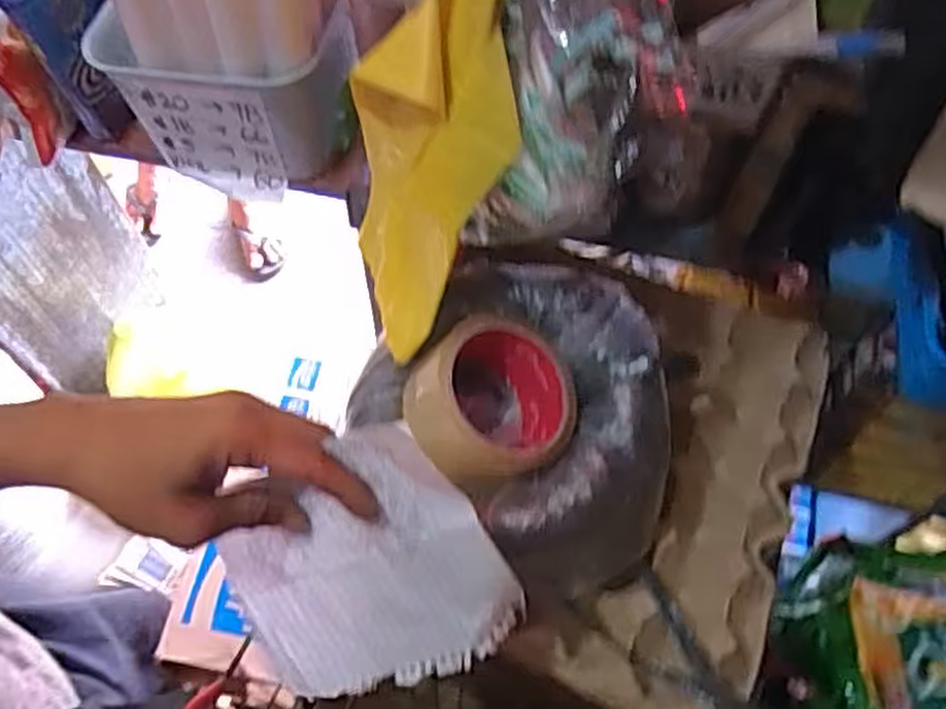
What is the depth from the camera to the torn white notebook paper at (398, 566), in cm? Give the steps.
Edges: (330, 439), (470, 665)
Physical span parallel to the image plane ~ 13.9 cm
Span in pixels = sqrt((470 - 330)**2 + (665 - 439)**2) = 266 px
Focal length ~ 800 px
Distance from the camera = focal length * physical span / span in pixels = 800 * 13.9 / 266 = 41.8 cm
